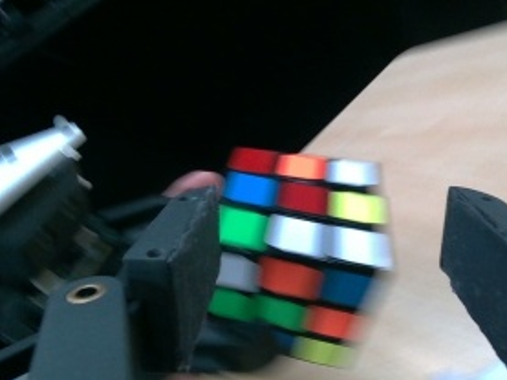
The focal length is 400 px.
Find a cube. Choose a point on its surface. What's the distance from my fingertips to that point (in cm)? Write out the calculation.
Where the fingertips would meet: pixel (330, 213), depth ≈ 11.2 cm
Cube: pixel (304, 211), depth ≈ 14.2 cm
Ahead = object depth − fingertip depth = 14.2 − 11.2 = 3.0 cm
Right of the fingertips ≈ -0.7 cm
Down from the fingertips ≈ 0.1 cm
Total distance = √(ahead² + right² + down²) = √(3.0² + (-0.7)² + 0.1²) = 3.1 cm
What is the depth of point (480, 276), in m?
0.08
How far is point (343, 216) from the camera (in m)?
0.14
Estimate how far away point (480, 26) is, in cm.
128.3
